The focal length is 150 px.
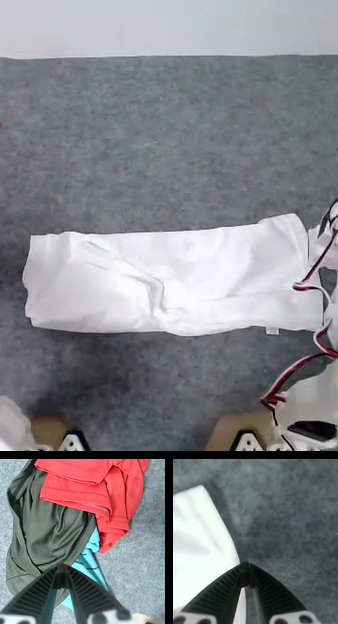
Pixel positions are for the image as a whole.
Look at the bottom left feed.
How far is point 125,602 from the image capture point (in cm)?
26.1

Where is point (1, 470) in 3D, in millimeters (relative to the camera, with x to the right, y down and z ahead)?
(-156, -136, 290)

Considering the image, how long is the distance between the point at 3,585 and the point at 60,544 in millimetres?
164

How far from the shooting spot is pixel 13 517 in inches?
10.26

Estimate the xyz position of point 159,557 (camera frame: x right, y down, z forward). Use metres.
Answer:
(0.120, 0.024, 0.250)

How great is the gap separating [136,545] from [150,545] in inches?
0.85

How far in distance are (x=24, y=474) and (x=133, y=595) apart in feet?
0.861

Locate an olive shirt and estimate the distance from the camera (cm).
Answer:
[42,535], 23.4 cm

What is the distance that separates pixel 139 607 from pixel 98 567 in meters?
0.089

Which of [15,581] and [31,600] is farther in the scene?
[15,581]

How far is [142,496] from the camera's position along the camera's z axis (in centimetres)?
24.9

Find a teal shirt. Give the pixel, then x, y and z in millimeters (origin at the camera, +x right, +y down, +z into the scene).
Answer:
(87,565), at (9, 41, 260)

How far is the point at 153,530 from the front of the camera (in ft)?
0.818

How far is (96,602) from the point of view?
86mm

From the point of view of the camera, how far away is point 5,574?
0.993ft

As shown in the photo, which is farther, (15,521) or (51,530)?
(15,521)

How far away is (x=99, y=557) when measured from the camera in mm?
266

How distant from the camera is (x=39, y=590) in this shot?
0.095 meters

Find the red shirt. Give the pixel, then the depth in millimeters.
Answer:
(101,486), 223 millimeters
